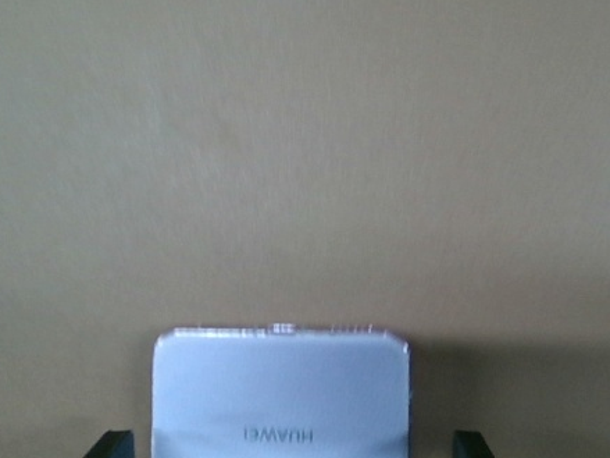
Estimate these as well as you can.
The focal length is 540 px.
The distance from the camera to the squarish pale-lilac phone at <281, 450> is 15.1 centimeters.
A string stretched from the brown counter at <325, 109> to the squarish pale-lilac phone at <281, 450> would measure 10.4 centimeters.
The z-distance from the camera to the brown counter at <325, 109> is 17.3 centimeters.
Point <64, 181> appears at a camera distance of 17.7 centimeters.
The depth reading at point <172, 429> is 15.4 centimeters.
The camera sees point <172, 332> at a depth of 17.0 centimeters.
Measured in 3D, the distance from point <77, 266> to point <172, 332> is 3.8 centimeters.
